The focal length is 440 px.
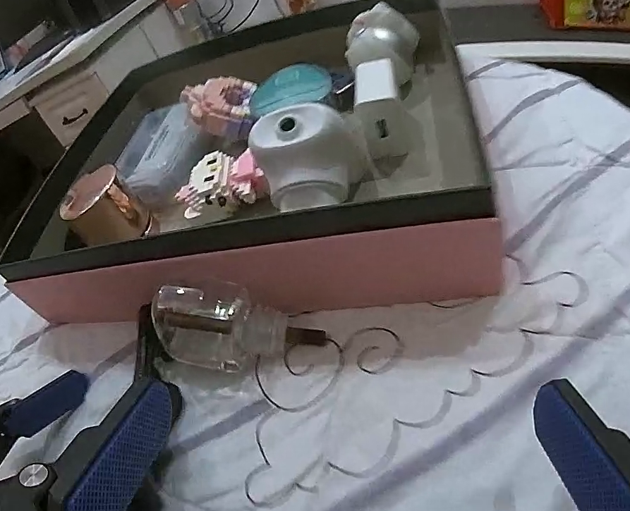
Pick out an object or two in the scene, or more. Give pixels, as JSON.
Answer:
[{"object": "glass bottle", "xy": [209, 335]}]

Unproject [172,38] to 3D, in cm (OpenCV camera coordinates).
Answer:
(-45.9, -67.9, 119.7)

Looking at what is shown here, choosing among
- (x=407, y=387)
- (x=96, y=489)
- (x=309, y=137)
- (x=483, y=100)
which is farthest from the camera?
(x=483, y=100)

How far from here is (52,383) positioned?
0.637 feet

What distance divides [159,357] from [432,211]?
0.15m

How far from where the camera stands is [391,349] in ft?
0.56

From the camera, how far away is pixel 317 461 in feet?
0.49

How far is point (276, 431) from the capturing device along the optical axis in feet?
0.54

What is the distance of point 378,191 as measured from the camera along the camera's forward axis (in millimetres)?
227

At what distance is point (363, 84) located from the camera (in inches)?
8.90

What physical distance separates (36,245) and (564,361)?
30.5 cm

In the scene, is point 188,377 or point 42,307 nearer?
point 188,377

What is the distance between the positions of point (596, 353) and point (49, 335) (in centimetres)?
30.4

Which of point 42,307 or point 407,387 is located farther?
point 42,307

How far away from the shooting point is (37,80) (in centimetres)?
95.3

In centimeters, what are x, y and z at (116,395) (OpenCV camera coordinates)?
(-10.3, 7.1, 20.0)

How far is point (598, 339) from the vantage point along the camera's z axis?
5.48 inches

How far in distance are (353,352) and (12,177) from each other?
6.493 ft
